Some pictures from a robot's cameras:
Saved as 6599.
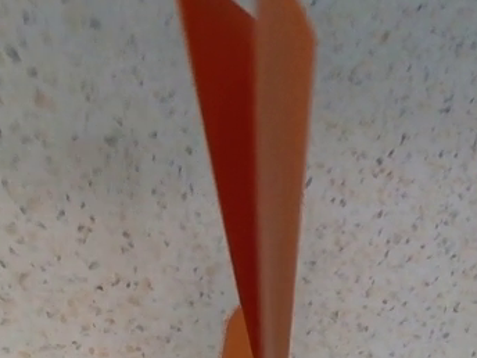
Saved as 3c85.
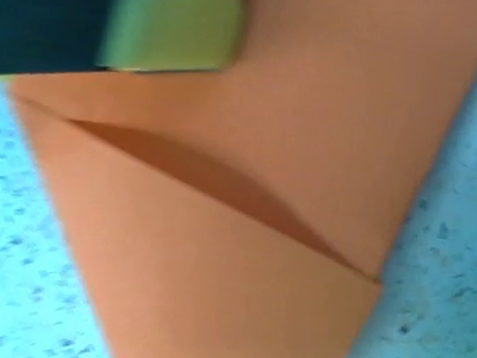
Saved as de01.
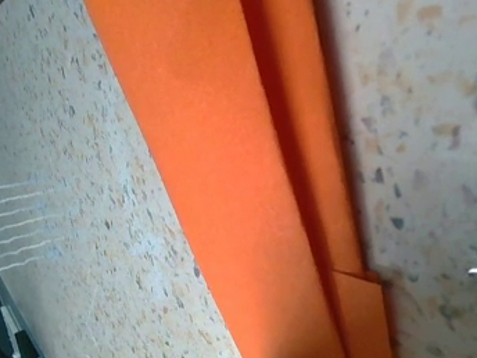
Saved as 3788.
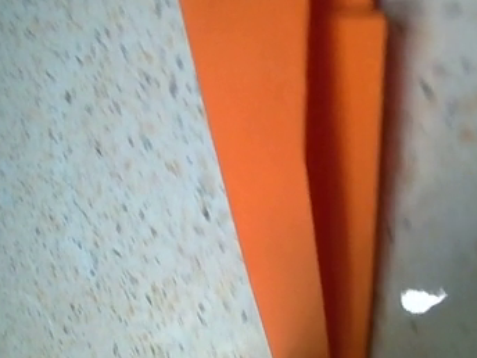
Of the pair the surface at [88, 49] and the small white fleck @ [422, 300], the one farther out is the surface at [88, 49].
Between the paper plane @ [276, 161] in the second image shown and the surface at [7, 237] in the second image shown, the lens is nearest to the paper plane @ [276, 161] in the second image shown.
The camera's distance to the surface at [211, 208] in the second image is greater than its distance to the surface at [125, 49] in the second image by 4.1 centimetres.
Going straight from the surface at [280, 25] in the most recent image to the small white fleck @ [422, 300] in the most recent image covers 4.3 centimetres.
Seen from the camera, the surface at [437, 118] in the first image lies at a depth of 24.1 centimetres.
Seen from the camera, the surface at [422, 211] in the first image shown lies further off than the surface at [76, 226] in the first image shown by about 5.1 centimetres.
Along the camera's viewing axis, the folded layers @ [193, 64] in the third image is 8.2 centimetres out.
